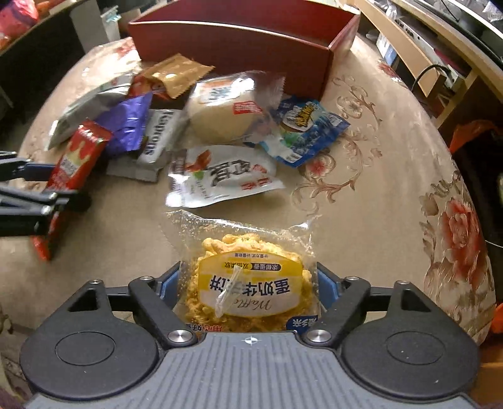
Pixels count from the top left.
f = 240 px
**Question:** If the red snack bag seen at (86, 145) must leave the photo by the nearest side, which way does it travel, right or left?
**Answer:** left

**Question:** If the red snack bag seen at (86, 145) were shoved to the left across the picture, would it head toward the middle or the edge?
**Answer:** the edge

**Question:** Would it be wrong to deny that the white packet seen at (207, 175) is to the left of the blue packet seen at (308, 128), from the camera's perspective?
**Answer:** yes

**Question:** To tow the blue packet seen at (308, 128) over to the white packet seen at (207, 175), which way should the robot drag it, right or left?
**Answer:** left

